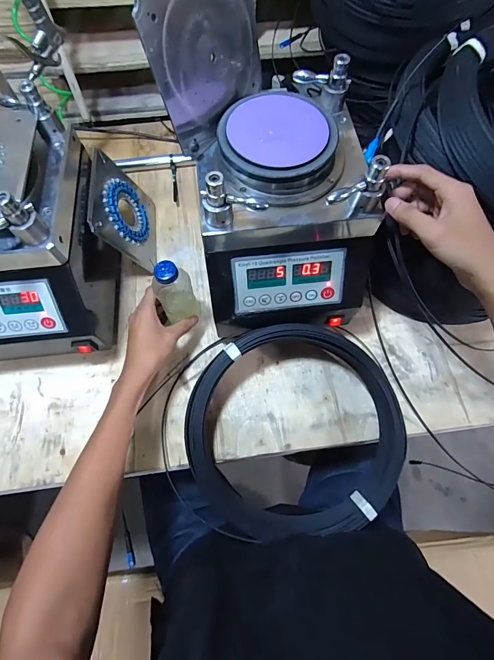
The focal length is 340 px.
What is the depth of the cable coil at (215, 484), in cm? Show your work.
Edges: (184, 434), (407, 434)
True size ≈ 32.4 cm
Apparent size = 407 - 184 = 223 px
Distance from the camera = focal length × true size / apparent size = 340 × 32.4 / 223 = 49.4 cm
